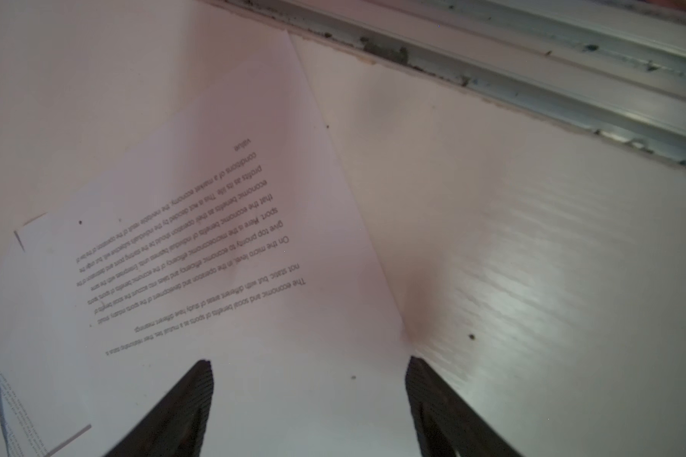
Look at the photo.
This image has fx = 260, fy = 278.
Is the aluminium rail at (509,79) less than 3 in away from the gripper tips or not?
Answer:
No.
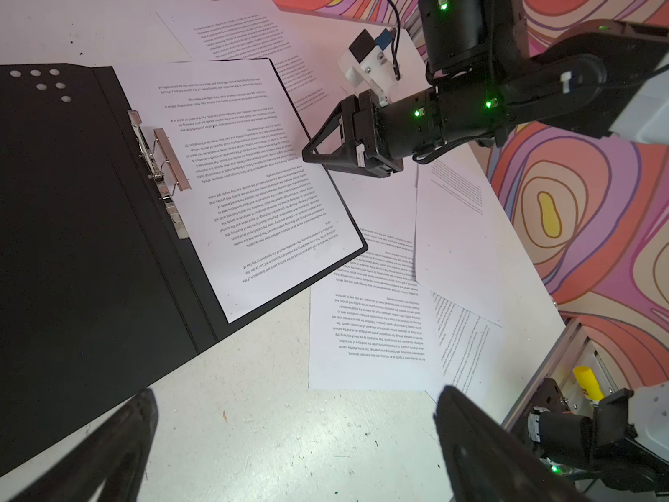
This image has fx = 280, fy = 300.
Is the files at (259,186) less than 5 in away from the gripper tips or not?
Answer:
No.
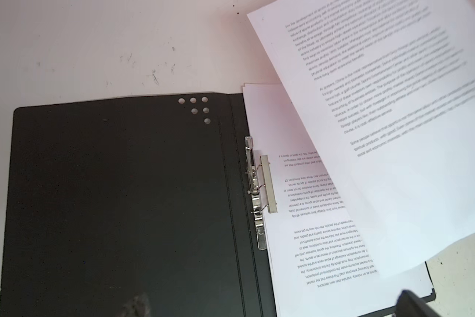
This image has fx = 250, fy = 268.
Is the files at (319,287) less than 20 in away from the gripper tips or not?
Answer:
Yes.
